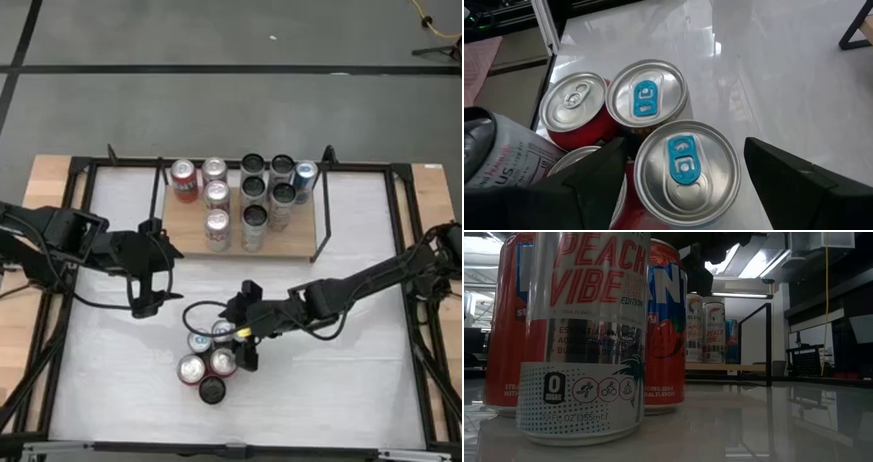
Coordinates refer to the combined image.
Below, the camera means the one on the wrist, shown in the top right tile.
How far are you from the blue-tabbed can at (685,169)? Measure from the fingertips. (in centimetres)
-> 1.2 centimetres
